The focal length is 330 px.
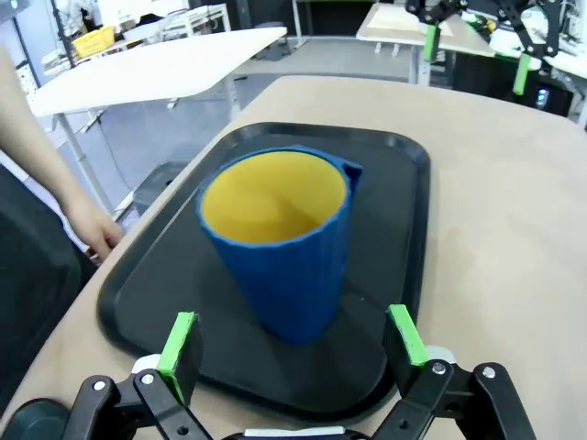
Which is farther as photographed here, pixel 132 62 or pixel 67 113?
pixel 132 62

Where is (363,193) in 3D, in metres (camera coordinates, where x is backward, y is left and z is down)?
(-0.335, -0.073, -0.033)

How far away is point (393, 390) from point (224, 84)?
0.929 m

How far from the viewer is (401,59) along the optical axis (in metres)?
3.142

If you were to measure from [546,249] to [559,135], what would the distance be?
11.21 inches

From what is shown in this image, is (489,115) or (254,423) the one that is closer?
(254,423)

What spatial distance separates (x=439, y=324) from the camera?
22.7 cm

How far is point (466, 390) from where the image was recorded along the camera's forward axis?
86mm

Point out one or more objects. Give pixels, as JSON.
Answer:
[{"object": "mug", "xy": [275, 237]}]

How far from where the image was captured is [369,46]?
3566 millimetres

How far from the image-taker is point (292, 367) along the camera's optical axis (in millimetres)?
216

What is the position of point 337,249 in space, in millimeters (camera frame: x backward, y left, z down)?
(-173, -23, 13)

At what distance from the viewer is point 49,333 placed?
0.879 feet

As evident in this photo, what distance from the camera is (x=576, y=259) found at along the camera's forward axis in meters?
0.241

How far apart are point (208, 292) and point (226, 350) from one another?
0.183 ft

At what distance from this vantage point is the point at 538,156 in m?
0.360

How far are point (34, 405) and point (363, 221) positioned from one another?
0.344 m

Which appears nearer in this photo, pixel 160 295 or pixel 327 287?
pixel 327 287
